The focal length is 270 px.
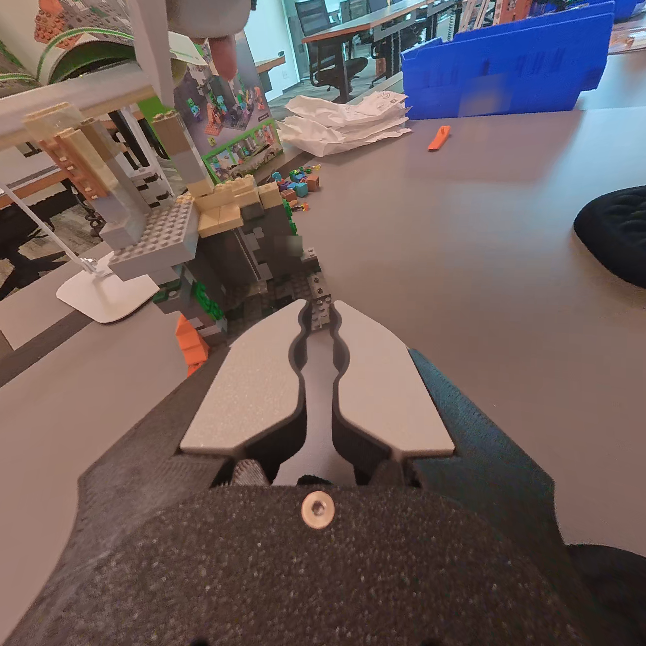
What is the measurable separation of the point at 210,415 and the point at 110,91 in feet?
1.179

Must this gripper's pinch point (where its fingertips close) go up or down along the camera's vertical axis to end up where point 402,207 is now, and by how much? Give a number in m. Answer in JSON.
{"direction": "up", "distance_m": 0.129}

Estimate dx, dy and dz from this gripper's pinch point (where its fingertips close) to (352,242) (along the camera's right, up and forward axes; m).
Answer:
(0.034, 0.079, 0.155)

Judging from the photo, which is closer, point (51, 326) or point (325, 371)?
point (325, 371)

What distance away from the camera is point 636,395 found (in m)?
0.148

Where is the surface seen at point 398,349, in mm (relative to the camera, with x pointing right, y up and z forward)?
(26, -9, 94)

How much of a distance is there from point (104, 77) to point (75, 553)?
376 mm

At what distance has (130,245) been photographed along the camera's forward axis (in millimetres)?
173

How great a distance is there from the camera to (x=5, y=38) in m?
0.217

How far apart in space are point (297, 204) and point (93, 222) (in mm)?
2757

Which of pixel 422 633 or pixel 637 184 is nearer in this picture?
pixel 422 633

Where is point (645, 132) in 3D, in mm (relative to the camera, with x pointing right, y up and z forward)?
(386, 228, 324)

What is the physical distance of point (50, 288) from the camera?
37.3cm

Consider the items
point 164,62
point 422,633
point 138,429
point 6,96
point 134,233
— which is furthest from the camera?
point 6,96

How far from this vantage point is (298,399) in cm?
7.5

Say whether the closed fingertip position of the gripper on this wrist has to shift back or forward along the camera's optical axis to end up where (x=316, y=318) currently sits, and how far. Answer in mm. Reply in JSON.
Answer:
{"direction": "forward", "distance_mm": 87}

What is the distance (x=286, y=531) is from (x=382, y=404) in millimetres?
38

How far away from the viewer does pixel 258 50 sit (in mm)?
4491

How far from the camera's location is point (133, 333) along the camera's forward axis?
271mm

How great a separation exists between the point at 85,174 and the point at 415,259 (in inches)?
9.72

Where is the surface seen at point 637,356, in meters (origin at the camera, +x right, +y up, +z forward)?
(0.186, -0.020, 0.161)

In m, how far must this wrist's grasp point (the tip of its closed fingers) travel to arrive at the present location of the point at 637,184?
0.353

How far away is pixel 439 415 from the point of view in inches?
2.82

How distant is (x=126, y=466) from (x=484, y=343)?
0.660 feet

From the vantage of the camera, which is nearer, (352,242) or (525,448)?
(525,448)

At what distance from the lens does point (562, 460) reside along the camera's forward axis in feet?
0.446

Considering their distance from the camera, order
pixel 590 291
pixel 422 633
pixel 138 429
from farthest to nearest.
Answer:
pixel 590 291
pixel 138 429
pixel 422 633
